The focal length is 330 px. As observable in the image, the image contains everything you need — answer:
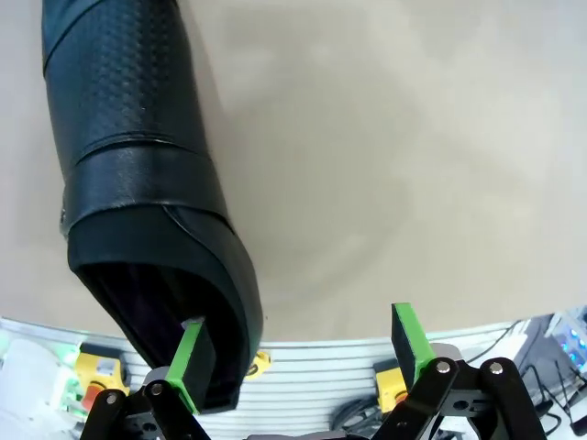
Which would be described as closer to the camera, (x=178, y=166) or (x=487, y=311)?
(x=178, y=166)

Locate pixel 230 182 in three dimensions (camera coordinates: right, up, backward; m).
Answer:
(-0.039, 0.026, -0.200)

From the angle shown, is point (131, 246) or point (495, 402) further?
point (131, 246)

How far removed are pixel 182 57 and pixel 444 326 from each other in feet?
1.012

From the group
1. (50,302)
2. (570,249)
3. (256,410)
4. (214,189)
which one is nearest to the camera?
(214,189)

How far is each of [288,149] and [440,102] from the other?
0.335ft

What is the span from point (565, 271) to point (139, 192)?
408 millimetres

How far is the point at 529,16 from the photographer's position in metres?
0.159

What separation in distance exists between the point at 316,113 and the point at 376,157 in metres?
0.048

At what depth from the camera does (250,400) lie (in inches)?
21.58

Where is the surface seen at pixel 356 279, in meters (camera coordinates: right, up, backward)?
(0.047, -0.040, -0.248)

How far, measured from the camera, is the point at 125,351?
0.458 meters

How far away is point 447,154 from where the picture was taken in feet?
0.676

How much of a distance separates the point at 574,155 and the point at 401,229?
185mm

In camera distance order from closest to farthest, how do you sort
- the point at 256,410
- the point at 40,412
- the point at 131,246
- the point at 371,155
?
the point at 131,246
the point at 371,155
the point at 40,412
the point at 256,410

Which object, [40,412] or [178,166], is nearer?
[178,166]

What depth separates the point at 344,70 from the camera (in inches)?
6.86

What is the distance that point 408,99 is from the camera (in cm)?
18.6

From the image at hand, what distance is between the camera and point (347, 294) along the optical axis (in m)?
0.254

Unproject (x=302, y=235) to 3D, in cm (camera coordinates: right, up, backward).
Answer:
(0.6, -0.6, -22.3)

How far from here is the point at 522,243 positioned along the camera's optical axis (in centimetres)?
25.4

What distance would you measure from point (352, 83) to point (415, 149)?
0.197ft

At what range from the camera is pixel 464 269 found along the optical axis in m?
0.258
